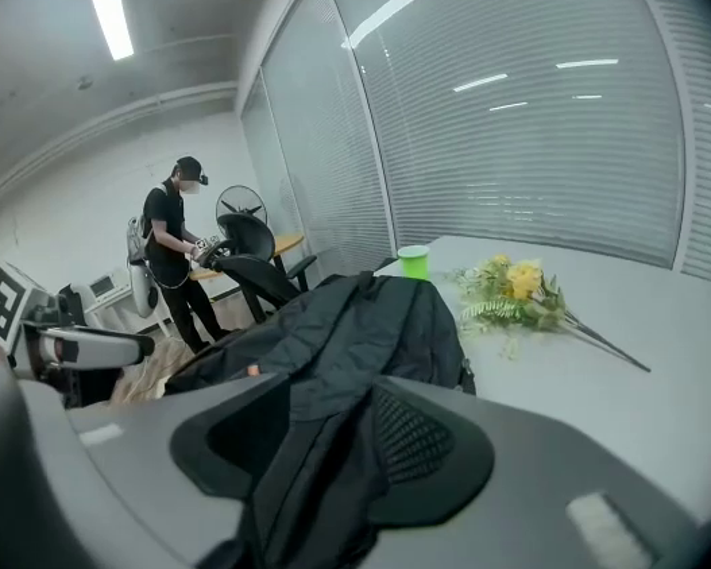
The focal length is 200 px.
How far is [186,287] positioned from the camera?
4.008 ft

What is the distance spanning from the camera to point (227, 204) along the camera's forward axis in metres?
2.087

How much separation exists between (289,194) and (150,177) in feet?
6.571

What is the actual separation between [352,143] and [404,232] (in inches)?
21.00

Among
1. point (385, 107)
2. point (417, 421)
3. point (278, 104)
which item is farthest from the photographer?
point (278, 104)

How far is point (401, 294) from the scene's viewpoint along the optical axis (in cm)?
32.4

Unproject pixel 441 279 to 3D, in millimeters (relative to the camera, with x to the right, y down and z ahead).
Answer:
(205, -10, 471)

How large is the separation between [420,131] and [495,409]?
0.896 m

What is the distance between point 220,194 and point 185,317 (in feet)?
5.469

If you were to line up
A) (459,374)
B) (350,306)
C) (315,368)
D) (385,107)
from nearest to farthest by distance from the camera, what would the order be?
1. (459,374)
2. (315,368)
3. (350,306)
4. (385,107)

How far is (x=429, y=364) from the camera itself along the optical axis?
21.2 centimetres

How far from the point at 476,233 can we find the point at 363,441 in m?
0.769

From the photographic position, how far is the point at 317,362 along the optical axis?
0.888 ft

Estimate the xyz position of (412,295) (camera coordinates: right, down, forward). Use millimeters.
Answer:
(87, 18, 310)

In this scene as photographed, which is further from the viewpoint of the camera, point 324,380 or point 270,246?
point 270,246

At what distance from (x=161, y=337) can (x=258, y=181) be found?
2.419m

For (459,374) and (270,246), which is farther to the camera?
(270,246)

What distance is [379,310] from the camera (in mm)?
319

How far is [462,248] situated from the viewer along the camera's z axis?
0.615m

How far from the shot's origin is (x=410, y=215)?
88.4 centimetres

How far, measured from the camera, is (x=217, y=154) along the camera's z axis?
2009 millimetres

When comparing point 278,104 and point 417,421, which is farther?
point 278,104

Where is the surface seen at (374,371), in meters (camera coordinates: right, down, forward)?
(0.023, 0.099, 0.223)
